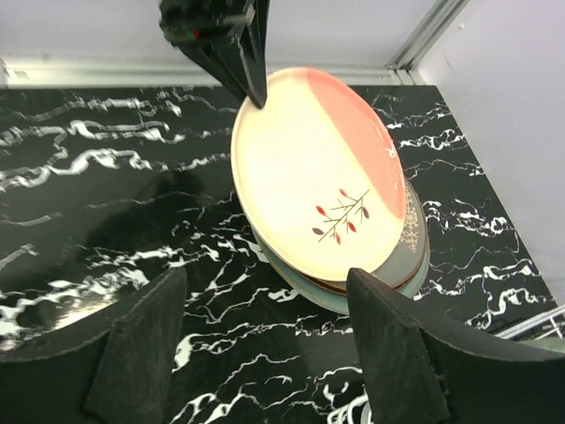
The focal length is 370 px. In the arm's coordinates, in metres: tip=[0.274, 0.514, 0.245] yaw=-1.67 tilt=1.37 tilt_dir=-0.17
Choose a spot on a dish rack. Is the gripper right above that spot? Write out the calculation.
Dish rack: at (350, 421)
Going straight down, the gripper lands at: (188, 357)
Error right in the image: about 0.162 m
Error up in the image: about -0.054 m
Image right, in the arm's axes = (cos(yaw), sin(yaw)) = (cos(-1.67), sin(-1.67)) = (-0.099, -0.995)
Image up, in the arm's axes = (-sin(yaw), cos(yaw)) = (0.995, -0.099)
Move = error right * image right + error up * image up = 0.162 * (-0.099, -0.995) + (-0.054) * (0.995, -0.099) = (-0.070, -0.156) m
Goal = tip + move = (0.274, 0.514) + (-0.070, -0.156) = (0.204, 0.358) m
Length of the move = sqrt((-0.070)^2 + (-0.156)^2) = 0.171 m
Lined up (within 0.02 m)? 0.171 >= 0.02, so no
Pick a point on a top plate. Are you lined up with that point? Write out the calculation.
Top plate: at (318, 172)
Going straight down, the gripper lands at: (188, 357)
Error right in the image: about 0.095 m
Error up in the image: about 0.159 m
Image right, in the arm's axes = (cos(yaw), sin(yaw)) = (cos(-1.67), sin(-1.67)) = (-0.099, -0.995)
Image up, in the arm's axes = (-sin(yaw), cos(yaw)) = (0.995, -0.099)
Move = error right * image right + error up * image up = 0.095 * (-0.099, -0.995) + 0.159 * (0.995, -0.099) = (0.149, -0.110) m
Goal = tip + move = (0.274, 0.514) + (0.149, -0.110) = (0.423, 0.404) m
Length of the move = sqrt(0.149^2 + (-0.110)^2) = 0.185 m
Lined up (within 0.02 m)? 0.185 >= 0.02, so no
